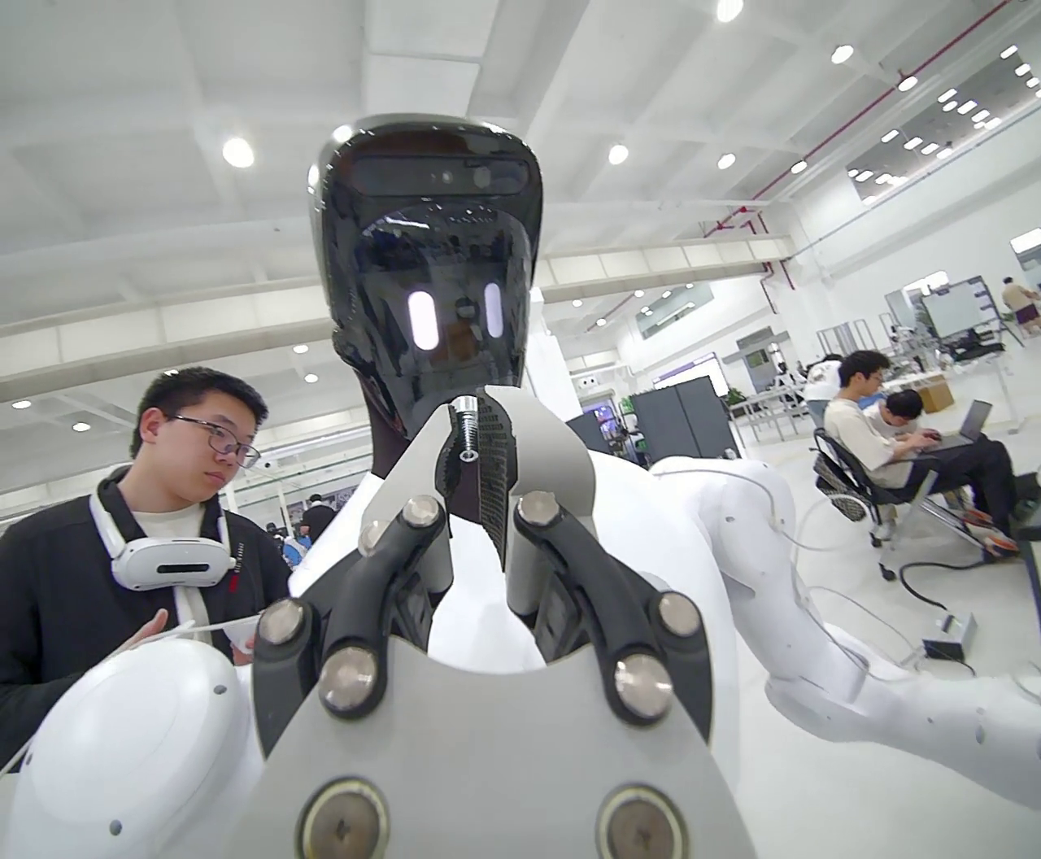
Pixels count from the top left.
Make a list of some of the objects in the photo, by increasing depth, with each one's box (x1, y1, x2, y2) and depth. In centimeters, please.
black office chair: [814, 429, 989, 581]; 177.9 cm
dark gray partition: [632, 377, 738, 461]; 401.4 cm

